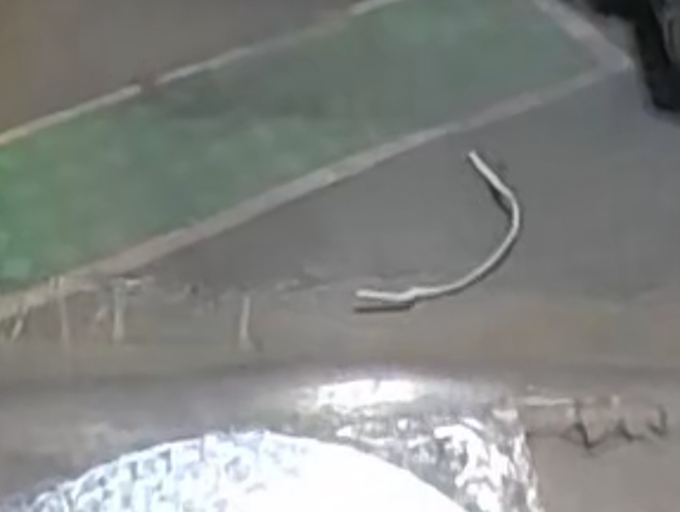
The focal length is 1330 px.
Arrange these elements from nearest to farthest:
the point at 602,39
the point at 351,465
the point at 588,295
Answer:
the point at 351,465
the point at 588,295
the point at 602,39

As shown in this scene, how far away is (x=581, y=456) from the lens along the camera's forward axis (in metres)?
0.303

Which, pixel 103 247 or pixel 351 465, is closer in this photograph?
pixel 351 465

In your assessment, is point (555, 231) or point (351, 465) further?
point (555, 231)

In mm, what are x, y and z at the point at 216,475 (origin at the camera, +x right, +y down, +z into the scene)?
(-25, 45, 275)

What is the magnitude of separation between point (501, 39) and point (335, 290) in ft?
0.361

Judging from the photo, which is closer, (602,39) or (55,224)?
(55,224)

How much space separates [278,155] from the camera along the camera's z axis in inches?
14.20

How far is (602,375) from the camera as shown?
316 mm

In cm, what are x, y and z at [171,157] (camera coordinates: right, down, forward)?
(-4.6, -2.7, 35.9)

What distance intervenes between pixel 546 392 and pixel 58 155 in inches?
5.69

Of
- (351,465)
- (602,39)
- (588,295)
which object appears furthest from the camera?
(602,39)

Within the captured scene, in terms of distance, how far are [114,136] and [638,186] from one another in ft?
0.468

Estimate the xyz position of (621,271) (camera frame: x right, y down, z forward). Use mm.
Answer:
(71, 4, 339)

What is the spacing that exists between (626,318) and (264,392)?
94 mm

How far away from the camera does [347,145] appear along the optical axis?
0.363 metres

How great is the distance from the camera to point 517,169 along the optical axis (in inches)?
14.36

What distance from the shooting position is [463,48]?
390 mm

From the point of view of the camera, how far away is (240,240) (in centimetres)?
34.0

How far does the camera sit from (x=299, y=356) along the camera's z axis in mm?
312

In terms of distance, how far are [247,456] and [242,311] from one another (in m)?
0.050

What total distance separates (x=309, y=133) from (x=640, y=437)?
12.2 cm

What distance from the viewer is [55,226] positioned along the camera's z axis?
1.126ft
